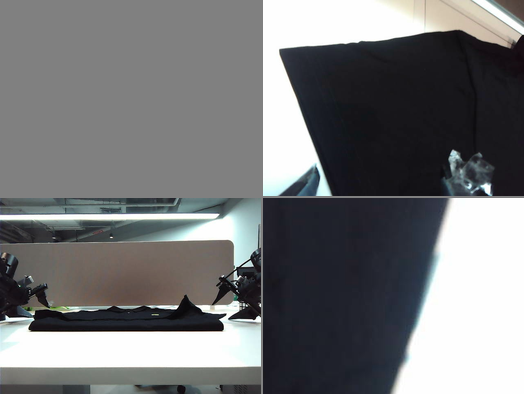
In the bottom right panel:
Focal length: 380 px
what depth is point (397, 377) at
128 mm.
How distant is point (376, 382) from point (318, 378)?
30 mm.
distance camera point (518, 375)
102 mm.
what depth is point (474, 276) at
114 mm.
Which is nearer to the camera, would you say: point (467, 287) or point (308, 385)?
Point (467, 287).
